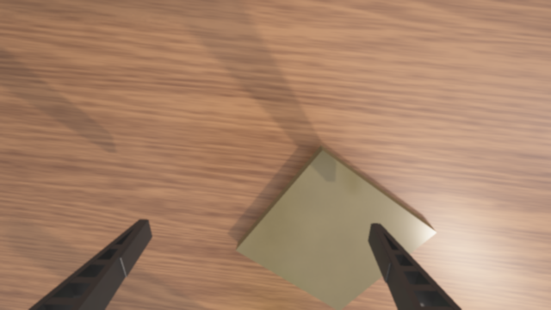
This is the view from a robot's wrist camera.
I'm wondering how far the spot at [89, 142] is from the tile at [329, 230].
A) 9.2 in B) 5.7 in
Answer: B
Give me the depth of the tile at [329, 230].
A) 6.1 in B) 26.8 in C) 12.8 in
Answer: A
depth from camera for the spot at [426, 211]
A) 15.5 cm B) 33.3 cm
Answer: A
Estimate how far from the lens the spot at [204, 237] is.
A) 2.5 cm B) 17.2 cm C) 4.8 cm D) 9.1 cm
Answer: B
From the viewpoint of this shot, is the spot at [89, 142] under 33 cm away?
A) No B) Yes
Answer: B
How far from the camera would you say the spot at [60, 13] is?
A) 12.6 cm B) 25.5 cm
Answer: A
